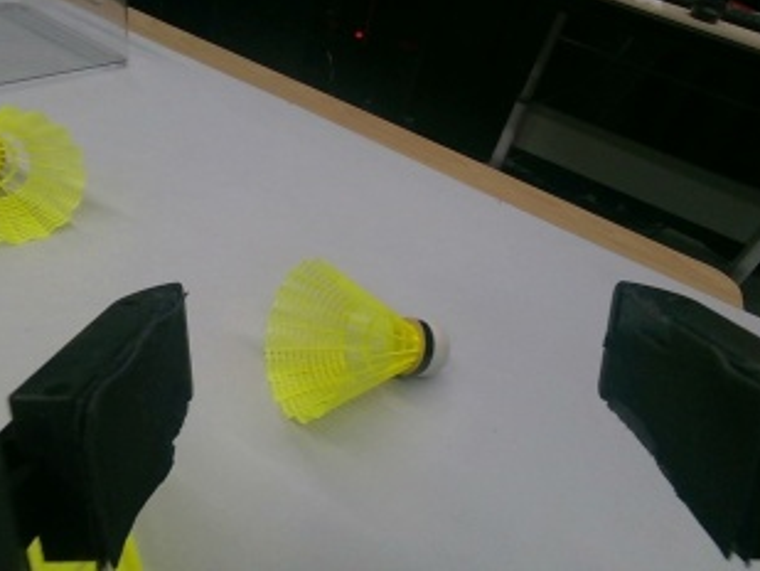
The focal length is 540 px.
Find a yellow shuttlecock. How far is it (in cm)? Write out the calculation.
Pixel: (6, 175)
Edges: (7, 107), (7, 242)
Size in pixels = 242 − 107 = 135 px
Physical size ≈ 6.5 cm
Depth = focal length × physical size / size in pixels = 540 × 6.5 / 135 = 26.0 cm
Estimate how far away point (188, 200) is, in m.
0.325
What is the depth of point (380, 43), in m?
1.803
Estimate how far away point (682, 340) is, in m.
0.076
